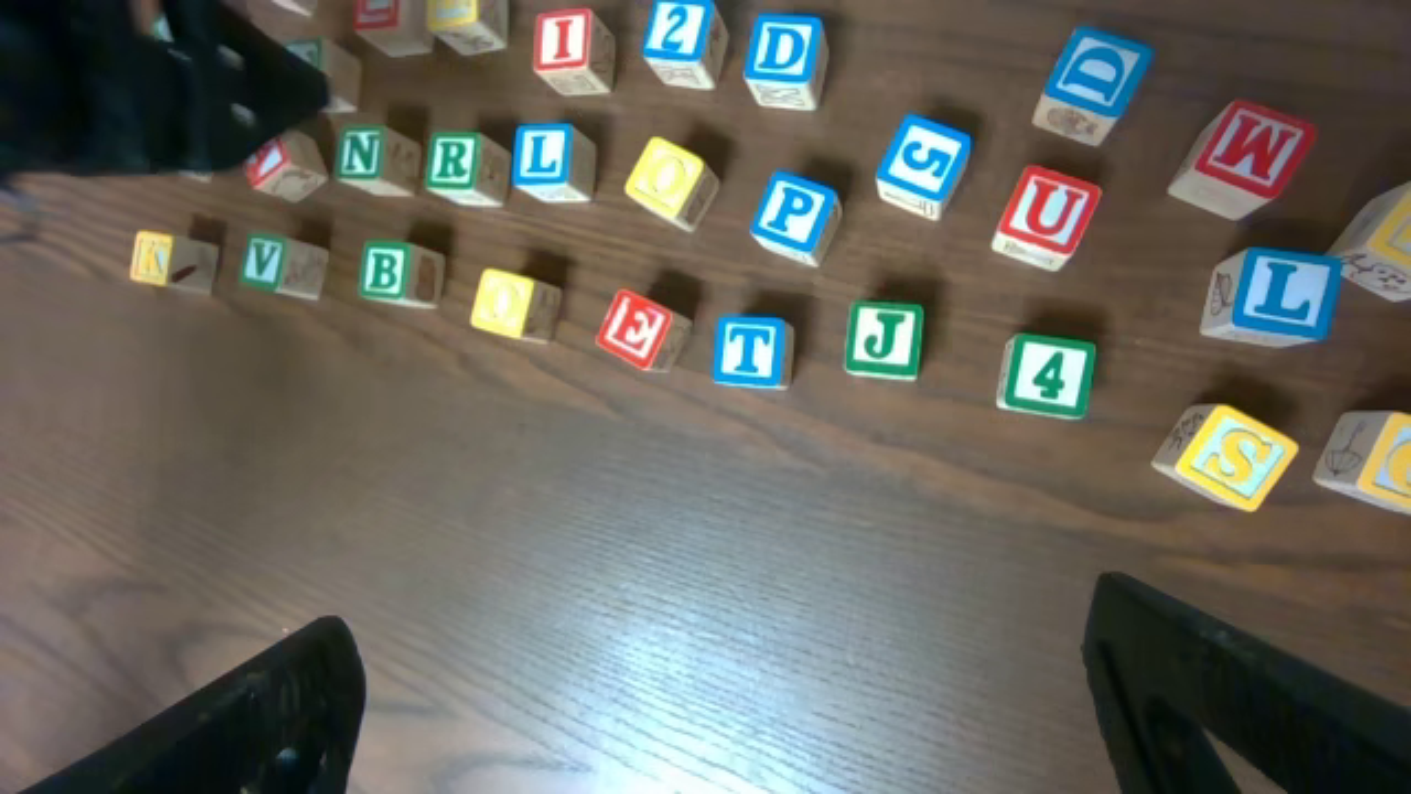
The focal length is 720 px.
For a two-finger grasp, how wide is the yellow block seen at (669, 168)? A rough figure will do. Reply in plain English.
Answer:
For the yellow block seen at (669, 168), the width is 29 mm.
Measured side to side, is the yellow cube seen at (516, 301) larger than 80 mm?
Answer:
no
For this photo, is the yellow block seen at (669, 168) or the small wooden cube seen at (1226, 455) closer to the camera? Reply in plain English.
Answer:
For the yellow block seen at (669, 168) versus the small wooden cube seen at (1226, 455), closer to the camera is the small wooden cube.
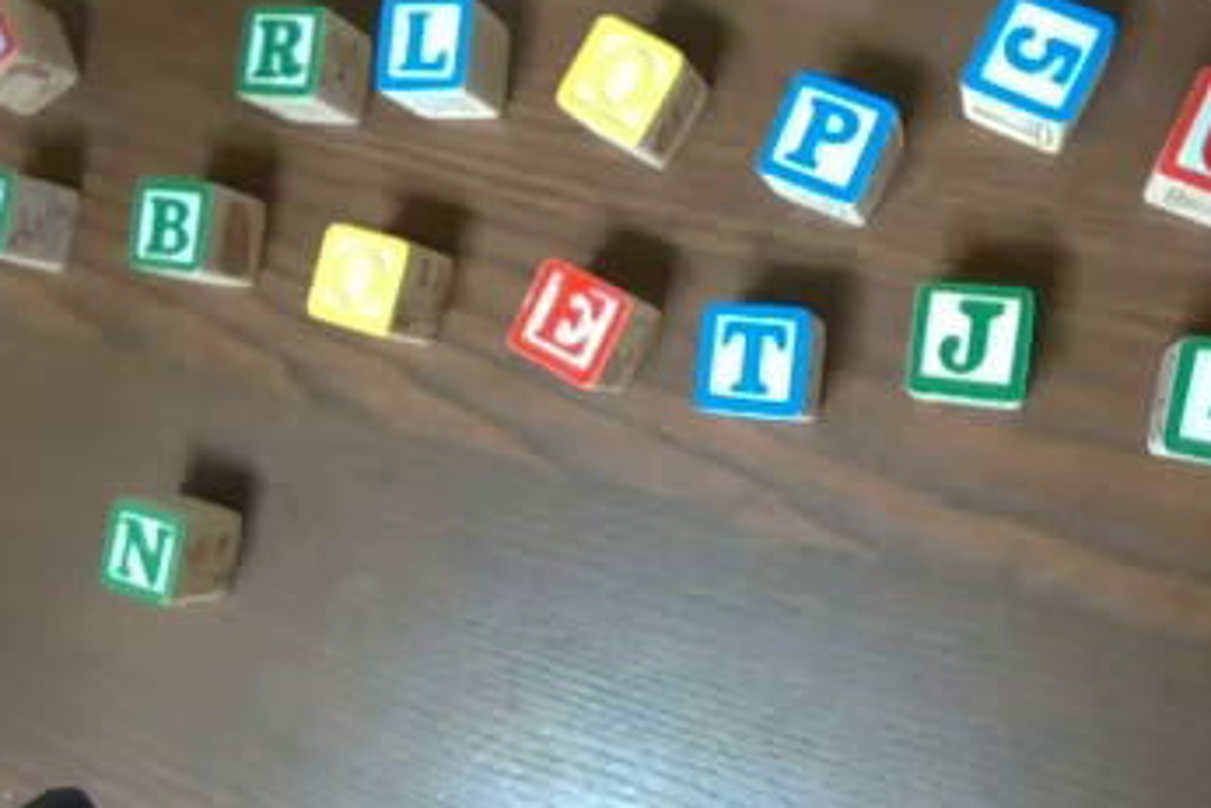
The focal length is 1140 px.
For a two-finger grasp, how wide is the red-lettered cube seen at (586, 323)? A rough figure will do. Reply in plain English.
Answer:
For the red-lettered cube seen at (586, 323), the width is 37 mm.
